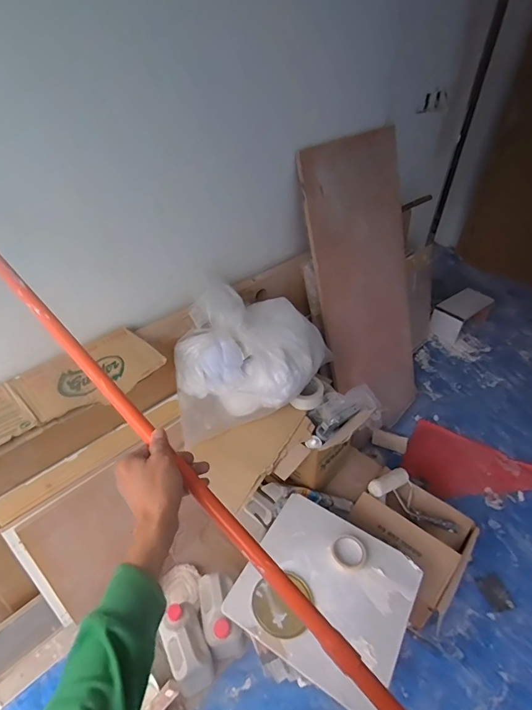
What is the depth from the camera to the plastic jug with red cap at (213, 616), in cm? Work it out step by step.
Opposite edges: (208, 573), (231, 660)
Actual size parallel to the image plane ≈ 26.7 cm
Size in the image = √((231 - 208)² + (660 - 573)²) = 90 px
Focal length ≈ 420 px
Depth = focal length × actual size / size in the image = 420 × 26.7 / 90 = 124.6 cm
